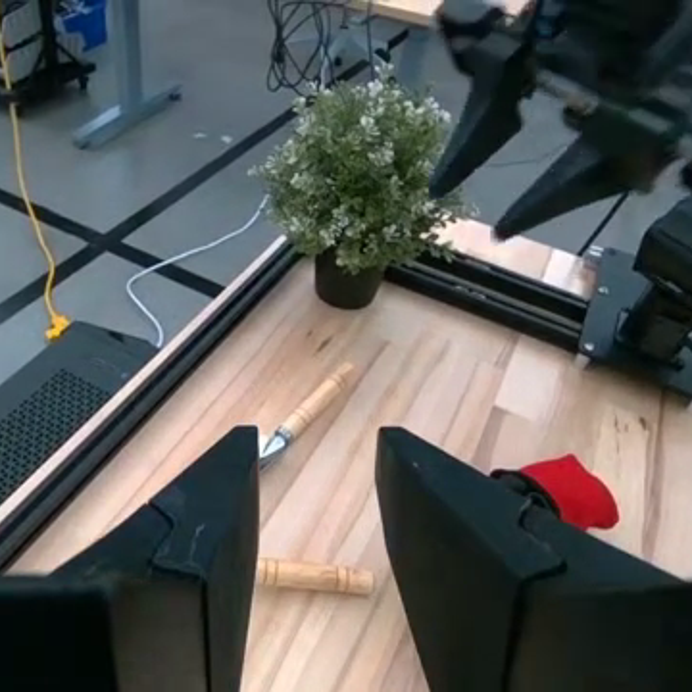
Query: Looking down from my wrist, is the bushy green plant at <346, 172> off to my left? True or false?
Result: false
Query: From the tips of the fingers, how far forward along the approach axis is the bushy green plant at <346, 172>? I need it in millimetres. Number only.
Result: 443
